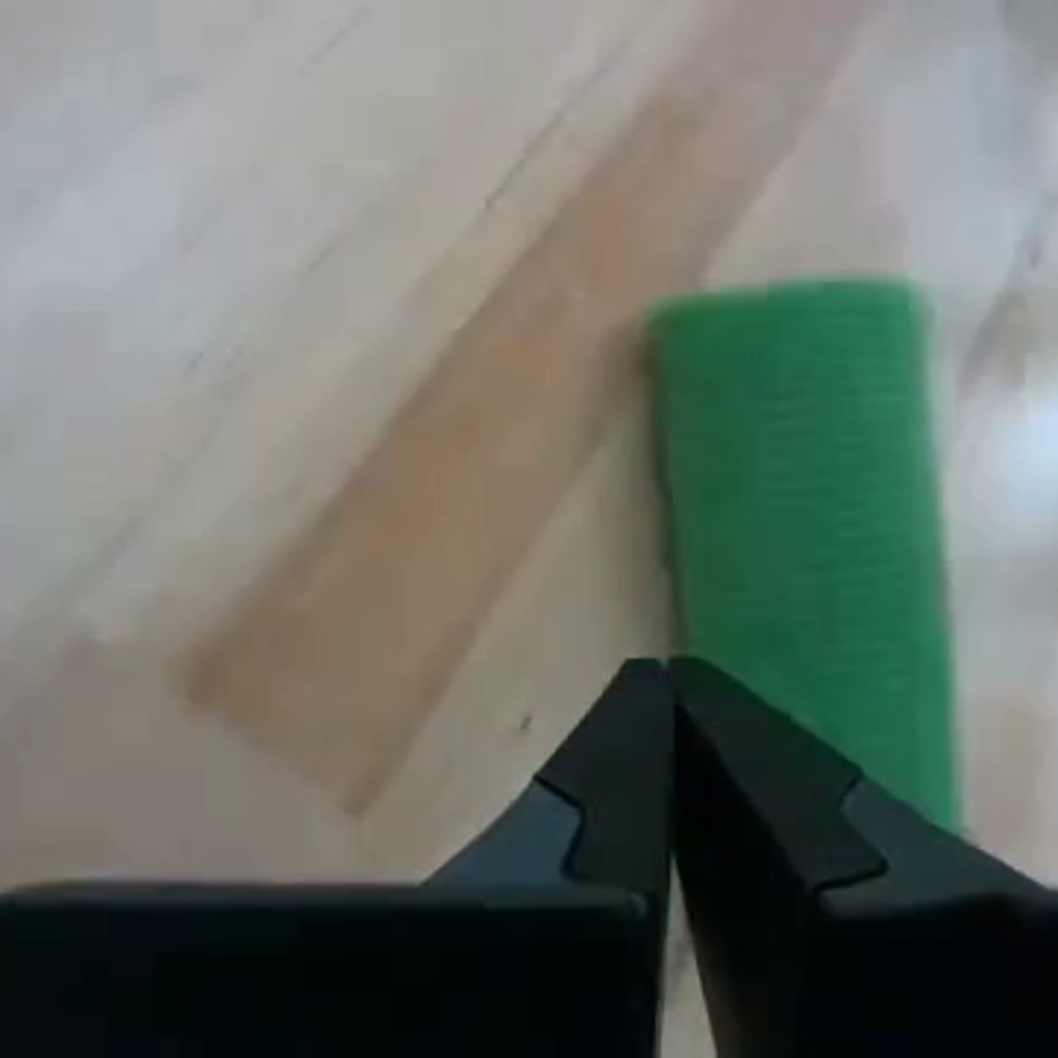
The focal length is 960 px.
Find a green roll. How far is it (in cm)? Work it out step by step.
Location: (792, 362)
Opposite edges: (675, 572), (942, 549)
Size in the image = √((942 - 675)² + (572 - 549)²) = 268 px
True size ≈ 4.4 cm
Distance from the camera = focal length · true size / size in the image = 960 · 4.4 / 268 = 15.8 cm
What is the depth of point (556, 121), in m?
0.153
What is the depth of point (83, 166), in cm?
10.5
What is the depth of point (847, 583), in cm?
14.9
